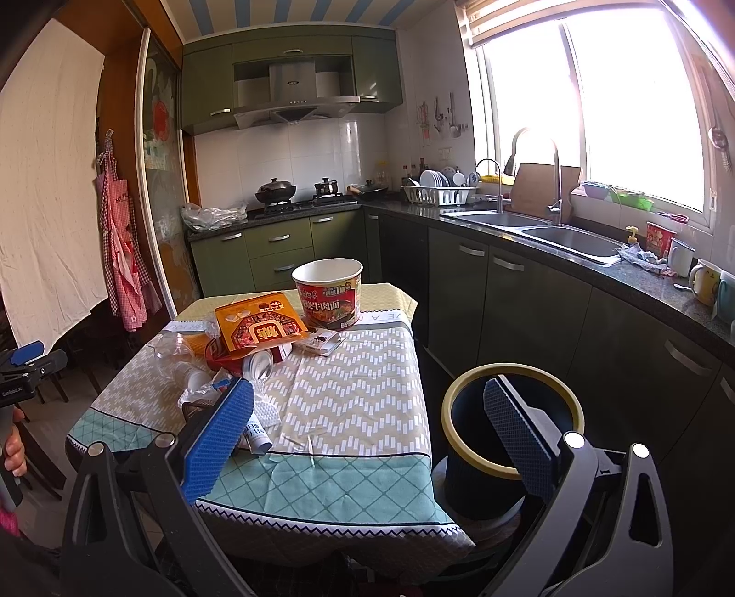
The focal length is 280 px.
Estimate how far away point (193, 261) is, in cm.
179.2
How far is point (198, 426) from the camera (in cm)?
7.6
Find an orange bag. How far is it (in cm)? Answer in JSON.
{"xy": [260, 329], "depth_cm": 39.0}
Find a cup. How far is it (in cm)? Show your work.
Location: (329, 294)
Opposite edges: (298, 292), (360, 294)
Span in pixels = sqrt((360 - 298)^2 + (294 - 292)^2) = 62 px
True span: about 11.4 cm
Depth = focal length * true span / span in pixels = 280 * 11.4 / 62 = 51.5 cm
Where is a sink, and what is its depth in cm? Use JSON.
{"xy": [564, 239], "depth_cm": 91.3}
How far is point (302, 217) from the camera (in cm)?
189.7
